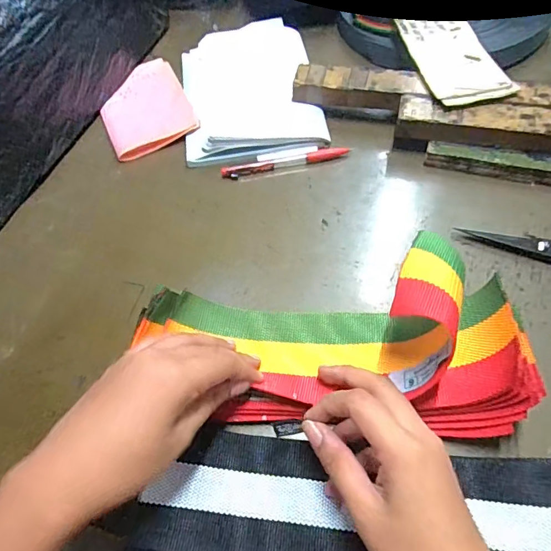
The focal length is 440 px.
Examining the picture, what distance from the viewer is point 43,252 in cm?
48.6

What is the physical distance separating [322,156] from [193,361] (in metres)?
0.29

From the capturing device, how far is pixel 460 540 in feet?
0.73

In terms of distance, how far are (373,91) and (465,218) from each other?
165mm

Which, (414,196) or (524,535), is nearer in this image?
(524,535)

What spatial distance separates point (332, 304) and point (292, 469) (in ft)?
0.44

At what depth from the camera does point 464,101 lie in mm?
430

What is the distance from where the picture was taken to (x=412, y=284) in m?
0.28

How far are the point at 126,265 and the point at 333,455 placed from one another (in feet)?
0.84

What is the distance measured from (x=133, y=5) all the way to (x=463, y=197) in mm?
446

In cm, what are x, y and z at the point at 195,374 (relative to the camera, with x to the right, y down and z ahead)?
(-4.5, 5.7, 25.3)

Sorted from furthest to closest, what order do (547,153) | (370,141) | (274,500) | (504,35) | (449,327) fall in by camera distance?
(504,35) → (370,141) → (547,153) → (274,500) → (449,327)

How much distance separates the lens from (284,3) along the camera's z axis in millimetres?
626

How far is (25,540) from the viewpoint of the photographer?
0.21 m

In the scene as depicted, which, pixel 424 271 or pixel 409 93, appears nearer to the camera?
pixel 424 271

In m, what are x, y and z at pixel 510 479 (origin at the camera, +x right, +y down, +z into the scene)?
(0.154, 0.134, 0.291)

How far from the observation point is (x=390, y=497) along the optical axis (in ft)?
0.76

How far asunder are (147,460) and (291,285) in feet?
0.64

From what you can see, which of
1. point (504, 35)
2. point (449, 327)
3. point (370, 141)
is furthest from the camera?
point (504, 35)

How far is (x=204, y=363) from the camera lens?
0.27 metres

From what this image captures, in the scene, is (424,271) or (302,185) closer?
(424,271)

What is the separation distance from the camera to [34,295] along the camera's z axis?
1.588 feet

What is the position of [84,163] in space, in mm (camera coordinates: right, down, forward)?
(-218, -127, 506)
